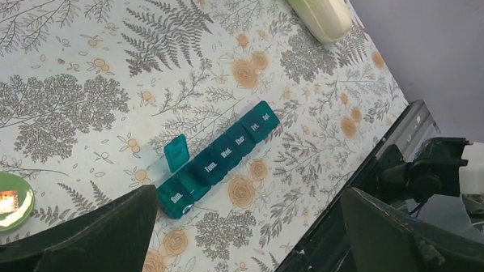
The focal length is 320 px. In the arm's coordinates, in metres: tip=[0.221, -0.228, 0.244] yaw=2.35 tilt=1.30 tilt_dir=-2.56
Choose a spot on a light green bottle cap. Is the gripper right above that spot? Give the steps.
Light green bottle cap: pixel (17, 193)
Where the gripper would land: (127, 235)
Offset right in the picture ~ -0.098 m
Offset up in the picture ~ 0.026 m
Picture right, in the arm's axes = (cos(yaw), sin(yaw)) = (cos(2.35), sin(2.35)) = (-0.703, 0.711)
Picture up, in the arm's axes = (-sin(yaw), cos(yaw)) = (-0.711, -0.703)
Move = offset right * picture right + offset up * picture up = -0.098 * (-0.703, 0.711) + 0.026 * (-0.711, -0.703) = (0.050, -0.088) m
Goal = tip + move = (0.221, -0.228) + (0.050, -0.088) = (0.271, -0.316) m
Length of the move = sqrt(0.050**2 + (-0.088)**2) = 0.101 m
Lined up (within 0.02 m)? 0.101 >= 0.02, so no
